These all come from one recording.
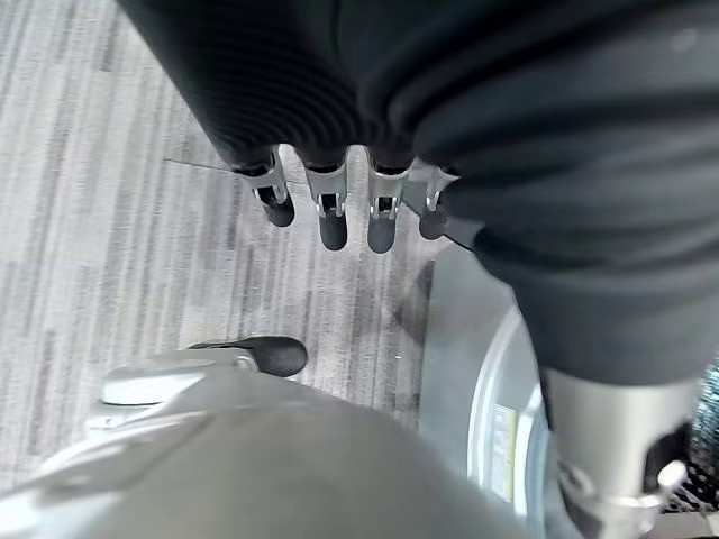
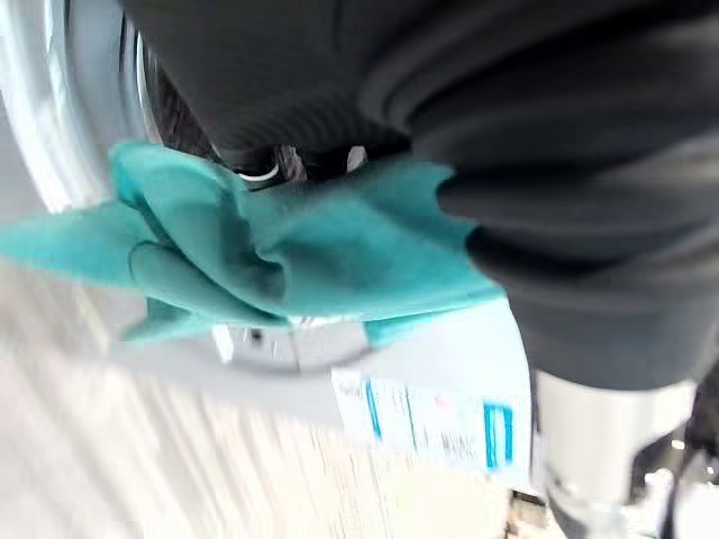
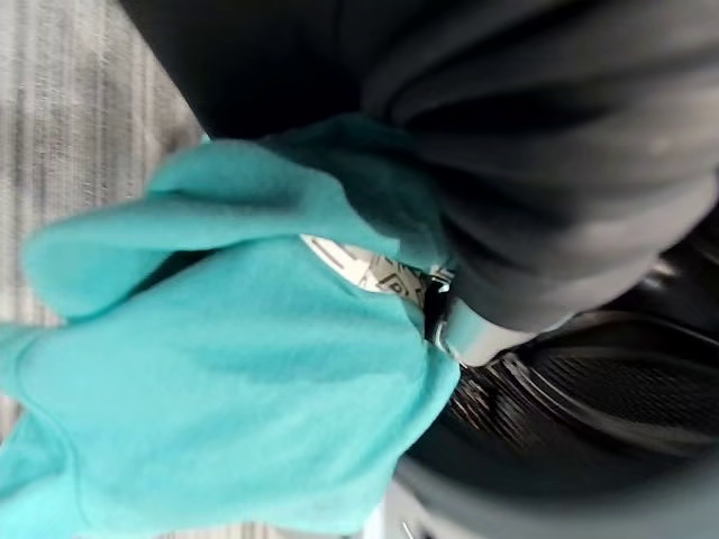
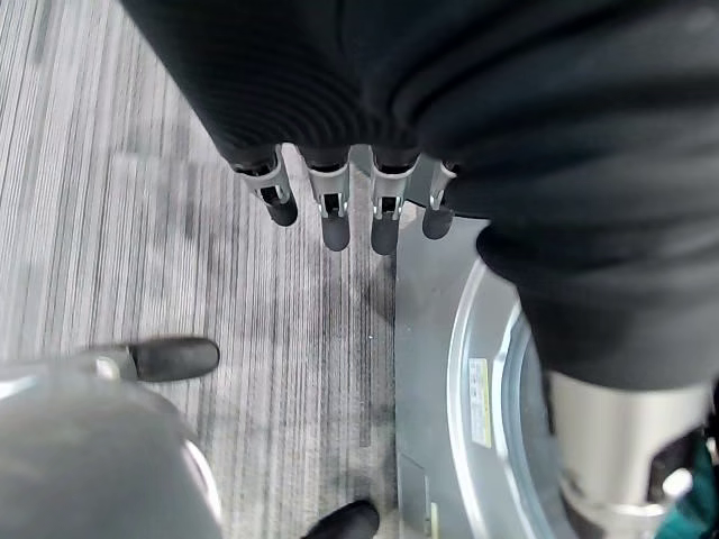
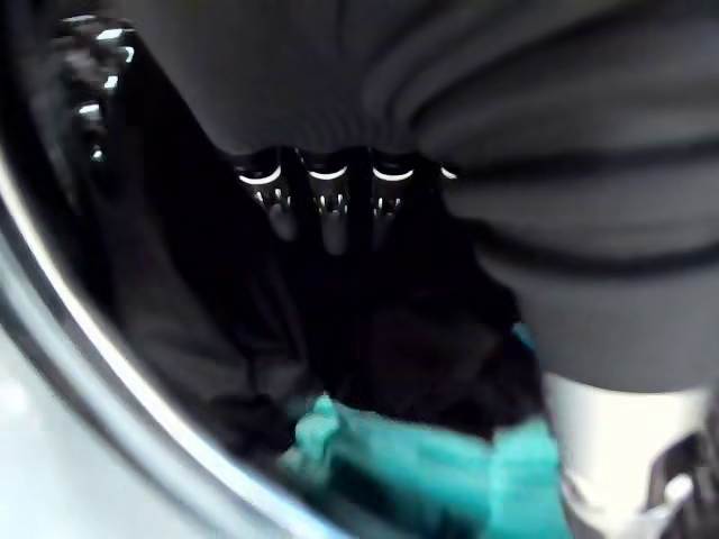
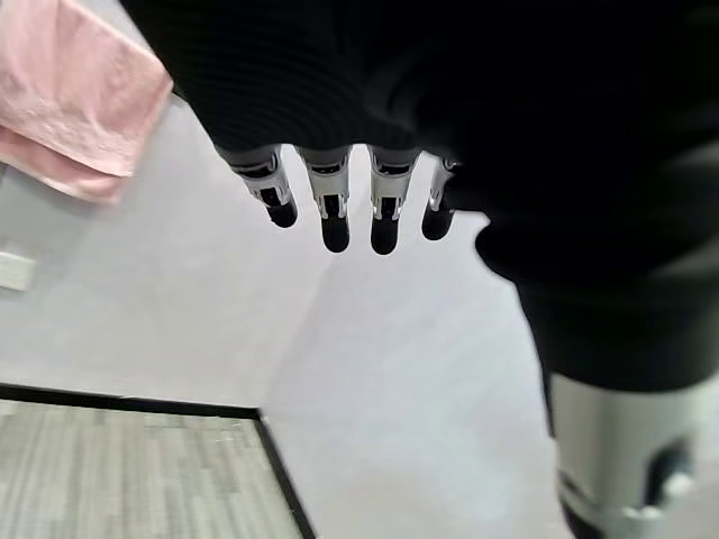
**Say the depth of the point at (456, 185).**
7.0 cm

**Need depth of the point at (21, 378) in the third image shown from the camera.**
9.2 cm

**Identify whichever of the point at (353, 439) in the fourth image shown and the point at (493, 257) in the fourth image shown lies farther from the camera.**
the point at (353, 439) in the fourth image shown

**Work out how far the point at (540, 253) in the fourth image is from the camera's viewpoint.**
6.1 cm

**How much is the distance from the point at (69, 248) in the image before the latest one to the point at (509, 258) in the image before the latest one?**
17.5 cm

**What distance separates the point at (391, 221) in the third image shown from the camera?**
8.0 cm

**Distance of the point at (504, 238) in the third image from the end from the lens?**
6.7 cm

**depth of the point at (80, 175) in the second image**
30.8 cm

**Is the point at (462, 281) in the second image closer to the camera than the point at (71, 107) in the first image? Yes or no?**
yes

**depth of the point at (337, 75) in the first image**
6.4 cm

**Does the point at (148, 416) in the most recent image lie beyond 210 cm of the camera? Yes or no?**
no

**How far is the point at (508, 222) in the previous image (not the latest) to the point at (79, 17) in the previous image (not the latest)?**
18.8 cm

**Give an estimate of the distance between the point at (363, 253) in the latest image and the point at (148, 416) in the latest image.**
70.3 cm

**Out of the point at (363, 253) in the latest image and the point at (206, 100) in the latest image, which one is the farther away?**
the point at (363, 253) in the latest image

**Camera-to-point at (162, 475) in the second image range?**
63.1 cm

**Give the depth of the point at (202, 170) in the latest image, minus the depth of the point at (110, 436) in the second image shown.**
23.4 cm

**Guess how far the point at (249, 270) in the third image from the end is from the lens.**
52.6 cm

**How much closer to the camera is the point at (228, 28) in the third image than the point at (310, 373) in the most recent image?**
85.4 cm

